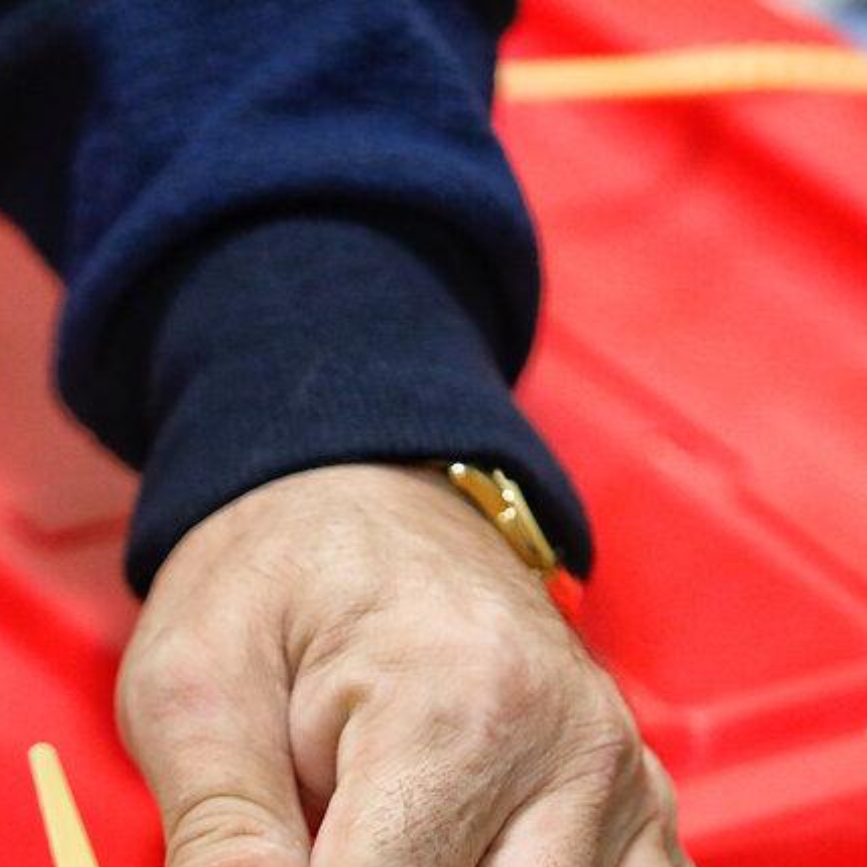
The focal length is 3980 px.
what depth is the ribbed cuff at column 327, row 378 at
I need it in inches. 41.4
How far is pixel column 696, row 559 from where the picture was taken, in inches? 43.9
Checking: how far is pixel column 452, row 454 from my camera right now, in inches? 40.7
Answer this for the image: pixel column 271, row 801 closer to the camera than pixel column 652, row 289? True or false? True
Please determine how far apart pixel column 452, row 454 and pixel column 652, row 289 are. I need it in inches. 9.0
